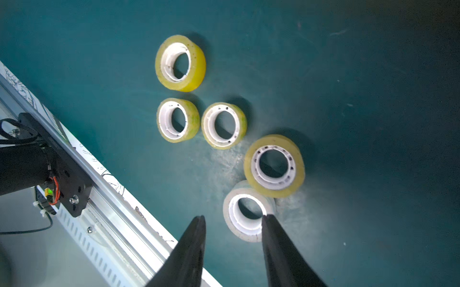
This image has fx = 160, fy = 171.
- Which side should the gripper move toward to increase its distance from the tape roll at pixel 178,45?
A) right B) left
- A) right
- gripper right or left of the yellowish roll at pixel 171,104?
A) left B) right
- B) right
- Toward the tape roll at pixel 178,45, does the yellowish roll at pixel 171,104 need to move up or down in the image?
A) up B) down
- A) up
